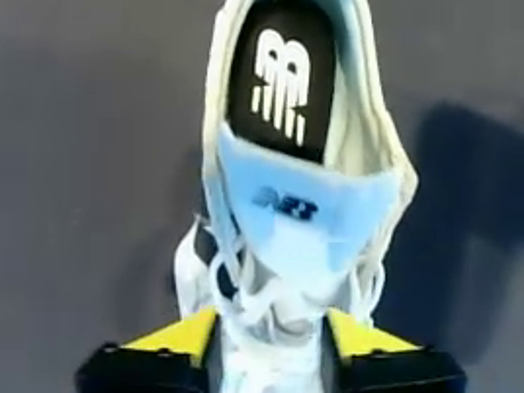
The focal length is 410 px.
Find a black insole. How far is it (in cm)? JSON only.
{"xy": [278, 59], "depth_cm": 18.1}
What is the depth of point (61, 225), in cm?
24.3
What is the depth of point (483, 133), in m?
0.27
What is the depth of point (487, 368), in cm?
26.3
